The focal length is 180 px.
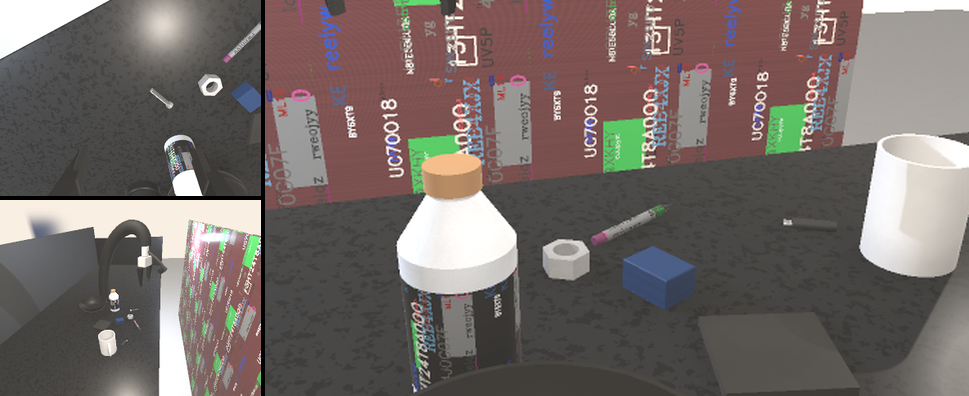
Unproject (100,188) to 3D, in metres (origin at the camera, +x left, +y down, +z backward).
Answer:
(0.076, 0.232, -0.451)

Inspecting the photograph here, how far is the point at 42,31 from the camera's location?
0.947 metres

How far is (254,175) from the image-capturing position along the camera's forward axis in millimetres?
435

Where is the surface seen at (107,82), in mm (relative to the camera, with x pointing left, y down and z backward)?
(39, -26, -304)

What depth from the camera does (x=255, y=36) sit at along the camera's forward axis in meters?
0.268

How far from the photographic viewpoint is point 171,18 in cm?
25.5

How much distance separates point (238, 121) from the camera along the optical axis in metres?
0.349

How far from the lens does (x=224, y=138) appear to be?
0.371m

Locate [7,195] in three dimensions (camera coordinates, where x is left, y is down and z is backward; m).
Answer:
(0.312, 0.248, -0.458)

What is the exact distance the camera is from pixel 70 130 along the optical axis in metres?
0.355

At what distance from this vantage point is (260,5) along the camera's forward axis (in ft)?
0.808

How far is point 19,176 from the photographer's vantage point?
0.423 m
